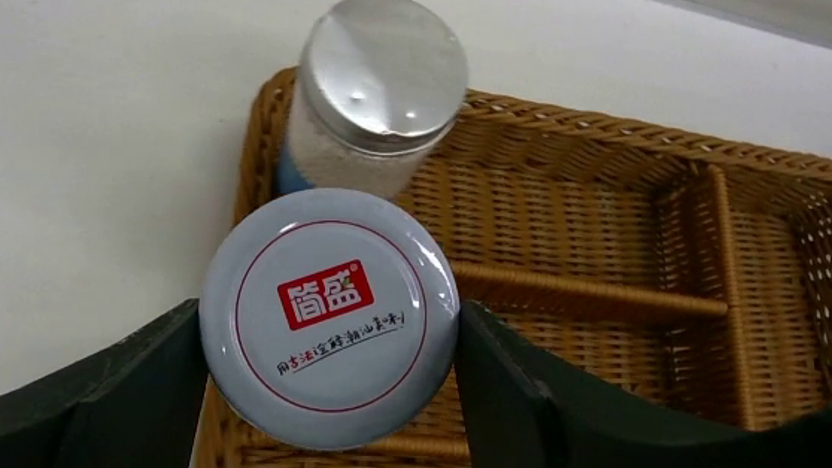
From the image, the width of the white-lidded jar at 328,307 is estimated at 6.0 cm.
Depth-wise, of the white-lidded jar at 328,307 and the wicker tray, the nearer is the white-lidded jar.
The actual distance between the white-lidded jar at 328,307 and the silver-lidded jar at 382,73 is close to 9.7 cm.
